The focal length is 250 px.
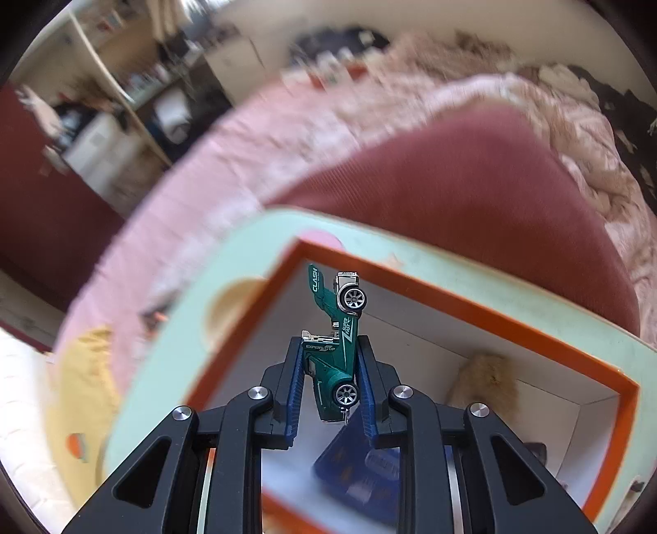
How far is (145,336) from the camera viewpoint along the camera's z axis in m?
0.429

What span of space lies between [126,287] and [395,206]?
680 mm

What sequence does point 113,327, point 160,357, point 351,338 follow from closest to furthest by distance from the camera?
1. point 351,338
2. point 160,357
3. point 113,327

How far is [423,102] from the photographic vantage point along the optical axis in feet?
1.153

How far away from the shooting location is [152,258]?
534mm

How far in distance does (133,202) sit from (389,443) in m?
1.963

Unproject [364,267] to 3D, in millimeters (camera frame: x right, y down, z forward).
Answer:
(20, -7, 138)

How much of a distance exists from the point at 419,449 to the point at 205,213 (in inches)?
24.86

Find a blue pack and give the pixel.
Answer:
(361,464)

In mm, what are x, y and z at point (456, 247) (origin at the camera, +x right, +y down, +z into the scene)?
(103, -26, 185)

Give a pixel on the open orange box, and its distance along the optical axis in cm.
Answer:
[485,318], 11.0 cm

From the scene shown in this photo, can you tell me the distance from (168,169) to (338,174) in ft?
5.950

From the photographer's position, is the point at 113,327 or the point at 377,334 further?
the point at 113,327

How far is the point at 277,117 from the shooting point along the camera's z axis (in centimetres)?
69.9

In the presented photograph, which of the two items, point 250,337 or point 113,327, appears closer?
point 250,337

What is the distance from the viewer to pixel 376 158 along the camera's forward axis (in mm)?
221

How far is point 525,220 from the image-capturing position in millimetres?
155

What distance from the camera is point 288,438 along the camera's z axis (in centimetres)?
6.2

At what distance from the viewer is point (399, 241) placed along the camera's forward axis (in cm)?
20.8

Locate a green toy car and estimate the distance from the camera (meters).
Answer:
(335, 349), 0.103 meters
